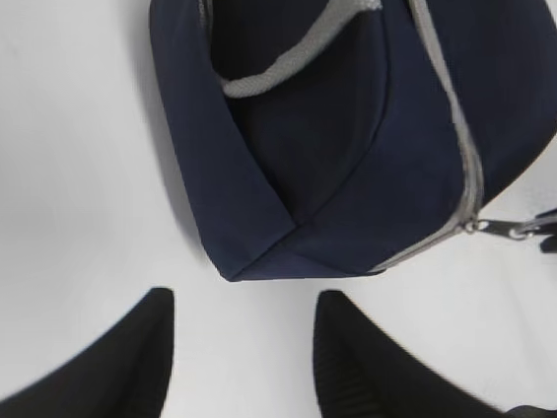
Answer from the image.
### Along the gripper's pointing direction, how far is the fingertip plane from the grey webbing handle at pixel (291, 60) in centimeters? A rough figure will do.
13

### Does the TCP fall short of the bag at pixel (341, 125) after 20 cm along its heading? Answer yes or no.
no

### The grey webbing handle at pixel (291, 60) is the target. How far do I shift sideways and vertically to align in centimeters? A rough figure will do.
right by 2, then up by 6

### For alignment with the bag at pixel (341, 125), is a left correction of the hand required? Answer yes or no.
no

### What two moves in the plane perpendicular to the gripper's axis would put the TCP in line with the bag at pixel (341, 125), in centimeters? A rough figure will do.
right by 4, then up by 4

